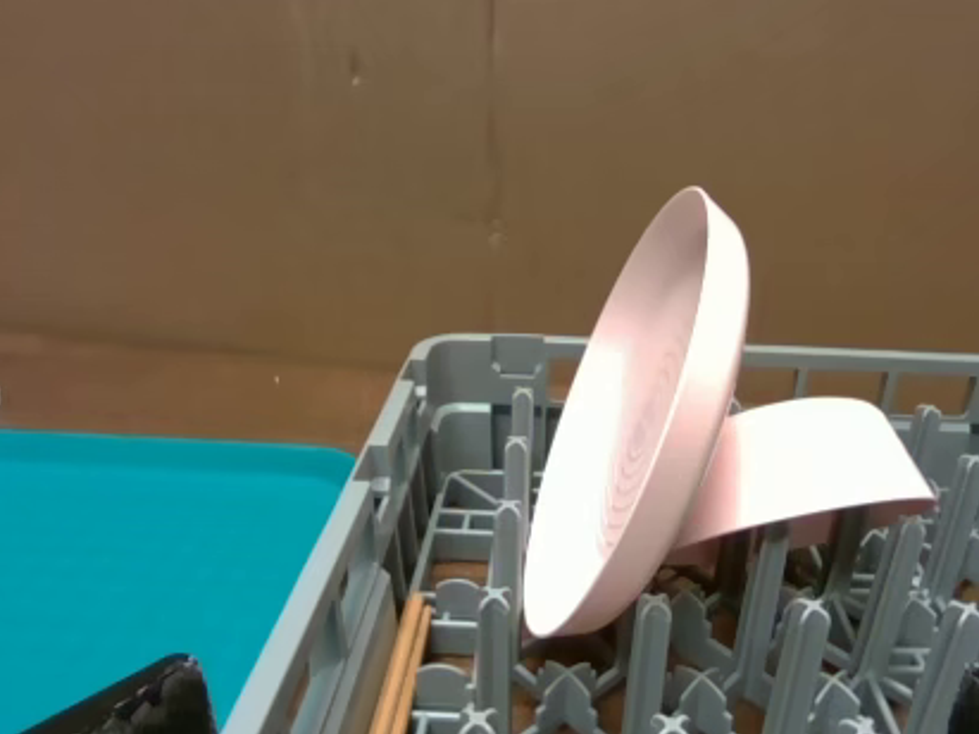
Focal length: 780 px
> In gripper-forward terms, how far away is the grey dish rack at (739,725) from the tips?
In the pointing direction, the distance still to close between the jaws and the grey dish rack at (739,725) is 0.162 m.
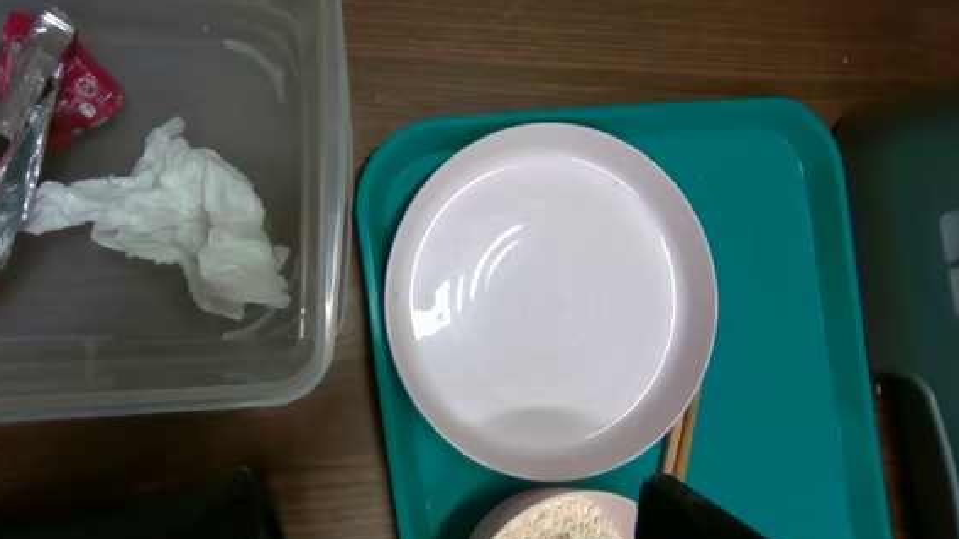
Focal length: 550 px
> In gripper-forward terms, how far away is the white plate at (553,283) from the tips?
In the pointing direction, the distance still to close between the jaws and the white plate at (553,283) is 0.205 m.
